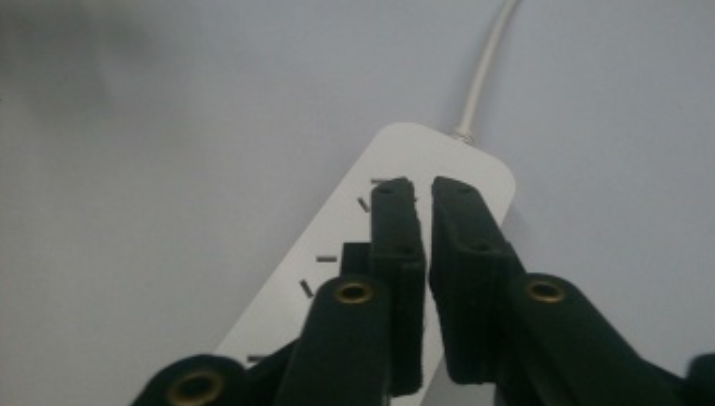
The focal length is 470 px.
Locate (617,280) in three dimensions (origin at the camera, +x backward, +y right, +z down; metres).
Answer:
(-0.213, 0.120, 0.036)

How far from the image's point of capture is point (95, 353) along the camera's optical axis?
0.608 feet

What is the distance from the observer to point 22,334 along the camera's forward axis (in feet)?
0.616

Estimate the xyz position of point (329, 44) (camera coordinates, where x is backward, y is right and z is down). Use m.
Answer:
(-0.295, -0.018, -0.101)

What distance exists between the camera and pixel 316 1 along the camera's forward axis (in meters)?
0.318

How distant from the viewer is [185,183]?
231mm

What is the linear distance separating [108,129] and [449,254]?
0.749 feet

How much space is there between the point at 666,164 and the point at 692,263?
0.202ft

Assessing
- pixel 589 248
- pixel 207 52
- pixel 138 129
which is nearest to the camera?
pixel 589 248

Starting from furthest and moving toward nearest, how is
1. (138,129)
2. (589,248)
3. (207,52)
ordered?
(207,52)
(138,129)
(589,248)

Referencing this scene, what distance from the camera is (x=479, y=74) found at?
0.257 meters

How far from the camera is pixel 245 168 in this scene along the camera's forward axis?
23.8cm

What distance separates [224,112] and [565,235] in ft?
0.622

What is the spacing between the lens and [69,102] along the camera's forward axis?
0.256 metres

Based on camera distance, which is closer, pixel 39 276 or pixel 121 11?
pixel 39 276

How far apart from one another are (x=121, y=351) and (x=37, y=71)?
179 mm

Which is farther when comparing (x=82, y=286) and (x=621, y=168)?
(x=621, y=168)

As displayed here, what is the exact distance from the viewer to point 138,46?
0.284 meters

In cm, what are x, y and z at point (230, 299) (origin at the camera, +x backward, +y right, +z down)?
(-20.0, -5.3, 4.1)

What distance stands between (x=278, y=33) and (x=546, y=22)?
0.185 metres

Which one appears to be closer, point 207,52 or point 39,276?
point 39,276

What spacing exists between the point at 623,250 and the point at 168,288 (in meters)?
0.210

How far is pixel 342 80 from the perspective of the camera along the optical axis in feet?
0.907
